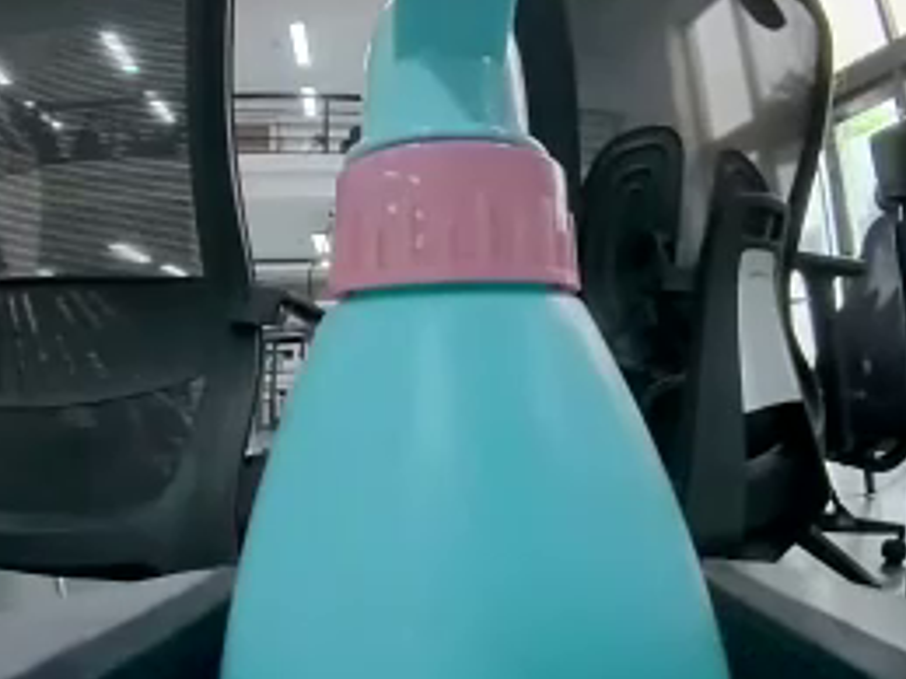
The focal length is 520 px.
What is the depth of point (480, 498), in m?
0.07
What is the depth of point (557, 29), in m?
0.42
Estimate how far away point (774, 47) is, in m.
0.56
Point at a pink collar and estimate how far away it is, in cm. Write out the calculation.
Position in the image: (449, 218)
Opposite edges: (335, 220), (569, 213)
Size in pixels = √((569 − 335)² + (220 − 213)²) = 234 px
Physical size ≈ 4.1 cm
Depth = focal length × physical size / size in pixels = 520 × 4.1 / 234 = 9.1 cm
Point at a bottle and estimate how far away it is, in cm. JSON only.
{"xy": [480, 575], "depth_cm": 6.8}
